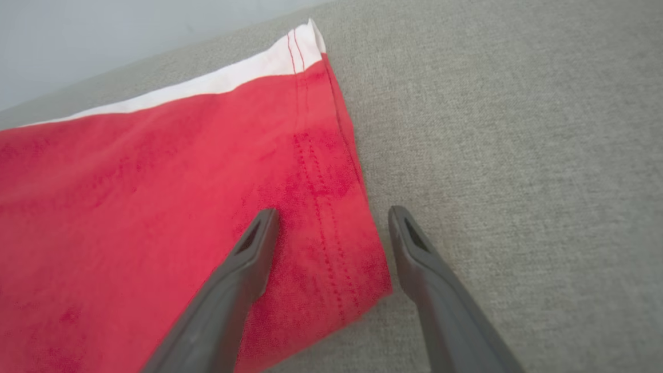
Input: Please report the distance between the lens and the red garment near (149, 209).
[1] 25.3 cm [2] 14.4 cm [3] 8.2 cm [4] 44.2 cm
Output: 2
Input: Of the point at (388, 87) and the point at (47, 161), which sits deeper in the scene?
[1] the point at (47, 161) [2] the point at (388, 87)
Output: 1
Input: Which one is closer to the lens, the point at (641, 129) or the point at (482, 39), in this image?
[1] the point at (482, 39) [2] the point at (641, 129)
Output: 2
